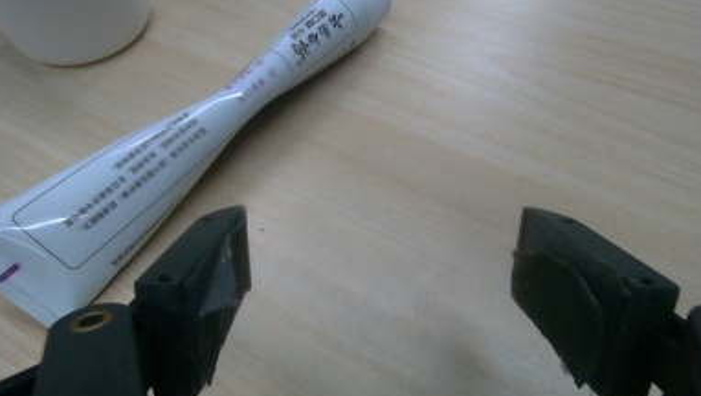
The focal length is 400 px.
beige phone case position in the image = no beige phone case in view
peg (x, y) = peg not visible
camera depth of the tube at (186, 140) (inches) = 5.4
